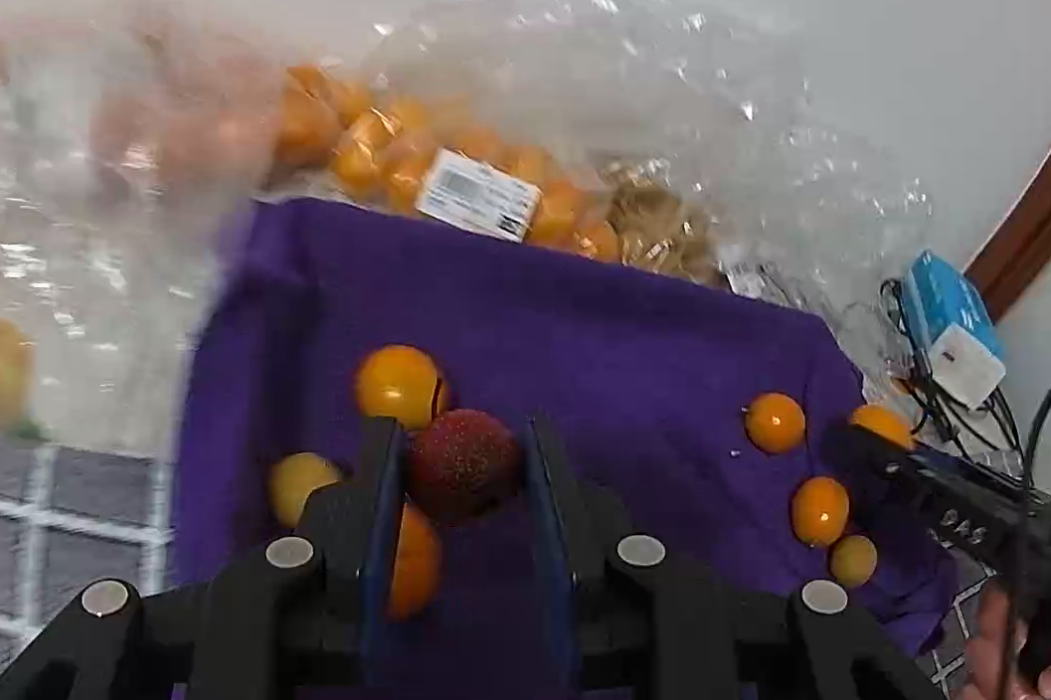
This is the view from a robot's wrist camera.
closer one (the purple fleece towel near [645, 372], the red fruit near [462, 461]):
red fruit
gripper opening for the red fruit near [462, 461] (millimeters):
23
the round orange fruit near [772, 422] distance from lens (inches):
10.8
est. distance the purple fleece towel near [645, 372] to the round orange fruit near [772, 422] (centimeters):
7.2
